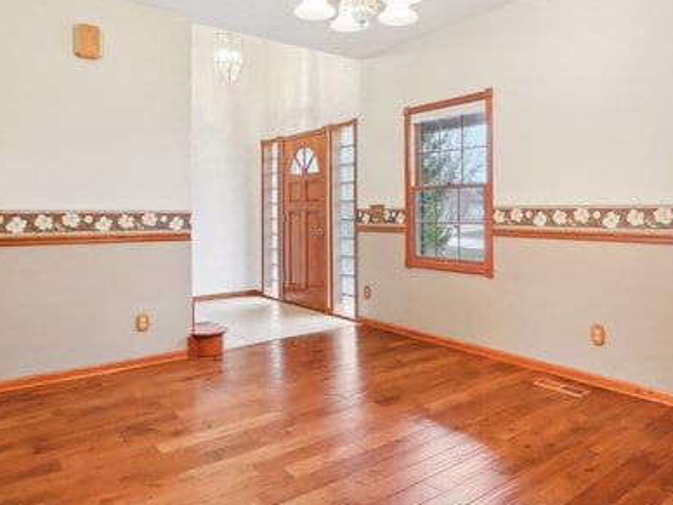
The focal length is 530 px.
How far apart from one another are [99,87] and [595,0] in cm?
328

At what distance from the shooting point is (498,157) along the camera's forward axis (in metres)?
3.76

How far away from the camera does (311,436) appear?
2618 millimetres

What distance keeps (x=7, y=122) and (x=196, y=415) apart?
2139 mm

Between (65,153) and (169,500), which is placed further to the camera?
(65,153)

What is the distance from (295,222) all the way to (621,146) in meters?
4.03

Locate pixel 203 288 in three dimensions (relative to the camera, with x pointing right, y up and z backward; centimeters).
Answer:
(-163, -43, -678)

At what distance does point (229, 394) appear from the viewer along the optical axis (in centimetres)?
325

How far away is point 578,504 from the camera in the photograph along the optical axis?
195 cm

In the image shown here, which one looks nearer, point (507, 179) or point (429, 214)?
point (507, 179)

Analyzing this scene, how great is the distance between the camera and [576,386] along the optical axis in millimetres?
3229

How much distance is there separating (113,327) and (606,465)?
3.12m

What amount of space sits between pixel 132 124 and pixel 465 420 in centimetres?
293

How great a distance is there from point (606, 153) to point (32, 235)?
3620mm

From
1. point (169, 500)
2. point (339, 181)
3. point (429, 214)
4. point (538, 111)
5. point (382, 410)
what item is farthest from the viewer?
point (339, 181)

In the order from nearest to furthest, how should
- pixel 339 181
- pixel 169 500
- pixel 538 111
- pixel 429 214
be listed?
pixel 169 500 < pixel 538 111 < pixel 429 214 < pixel 339 181

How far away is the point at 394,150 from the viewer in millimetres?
4695

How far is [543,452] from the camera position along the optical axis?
2370 mm

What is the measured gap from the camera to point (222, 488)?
217cm

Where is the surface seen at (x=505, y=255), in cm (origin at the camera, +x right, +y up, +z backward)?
(124, -2, -376)

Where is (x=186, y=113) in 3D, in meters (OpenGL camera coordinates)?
(-1.11, 1.05, -4.01)

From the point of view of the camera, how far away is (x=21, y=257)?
137 inches

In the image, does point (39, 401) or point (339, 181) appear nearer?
point (39, 401)
